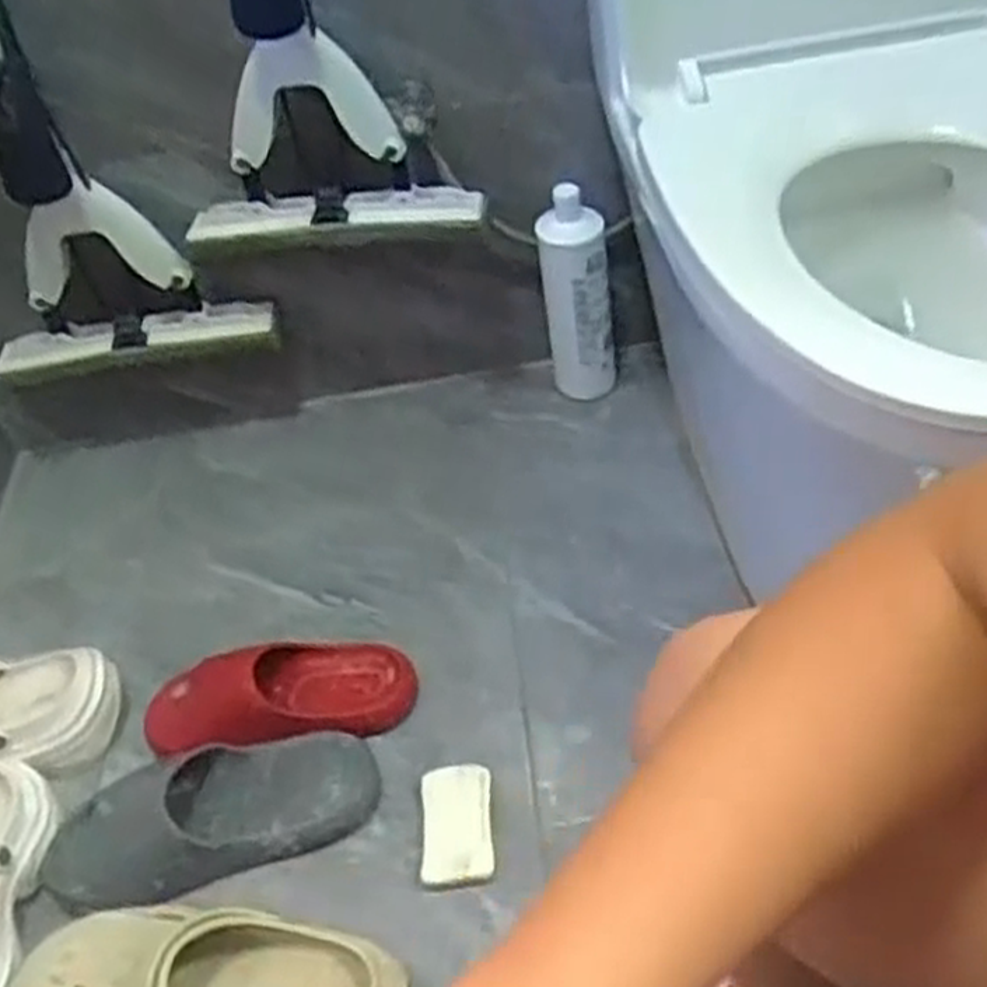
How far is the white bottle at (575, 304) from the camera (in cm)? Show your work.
Opposite edges: (564, 182), (586, 401)
True span ≈ 25.4 cm
Span in the image = √((586 - 564)² + (401 - 182)²) = 220 px
Focal length ≈ 1090 px
Depth = focal length × true span / span in the image = 1090 × 25.4 / 220 = 125.8 cm
